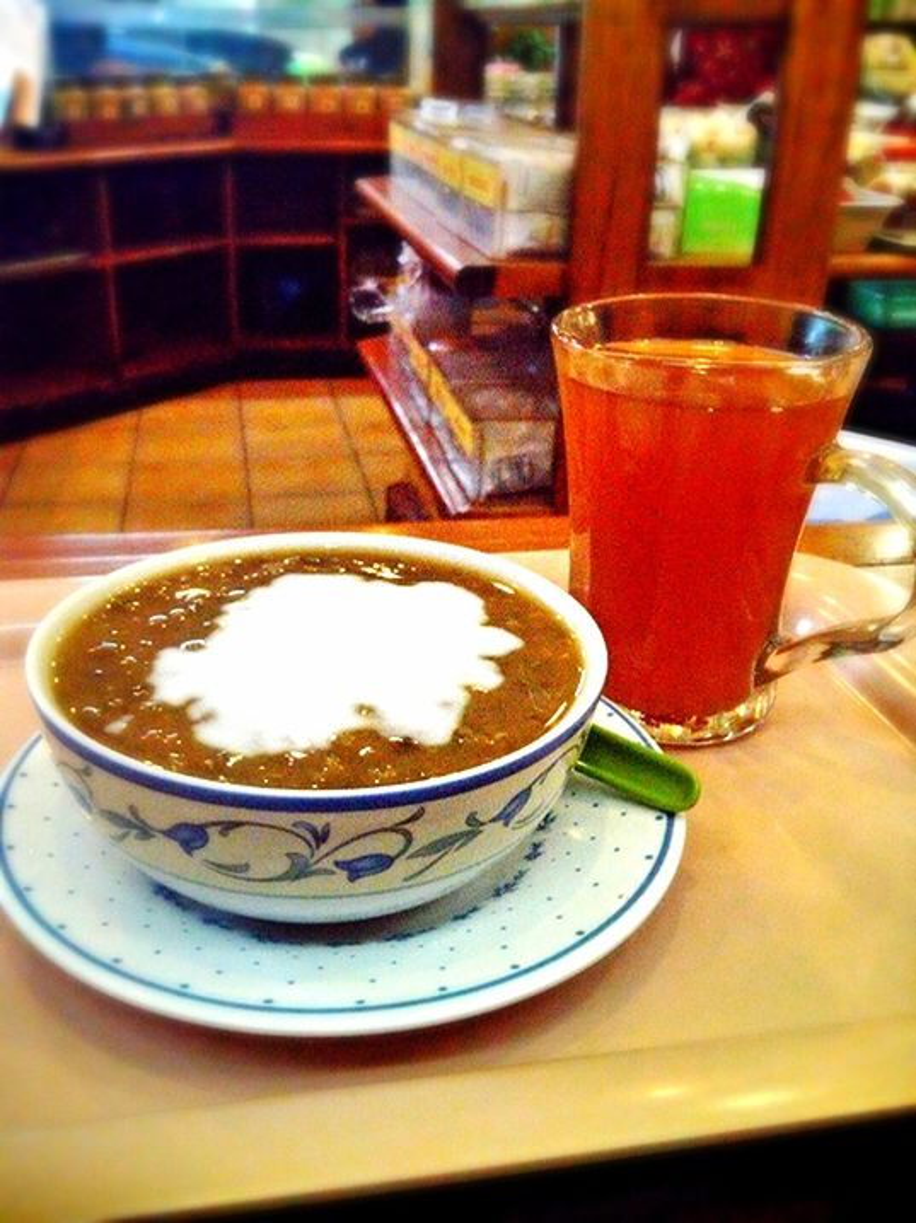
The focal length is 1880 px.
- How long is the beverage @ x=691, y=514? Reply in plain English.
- 10.5 centimeters, roughly.
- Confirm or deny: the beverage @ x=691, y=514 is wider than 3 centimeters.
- Yes
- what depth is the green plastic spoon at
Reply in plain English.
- Its depth is about 47.0 centimeters.
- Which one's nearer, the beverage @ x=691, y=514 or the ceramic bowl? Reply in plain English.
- The ceramic bowl, it seems.
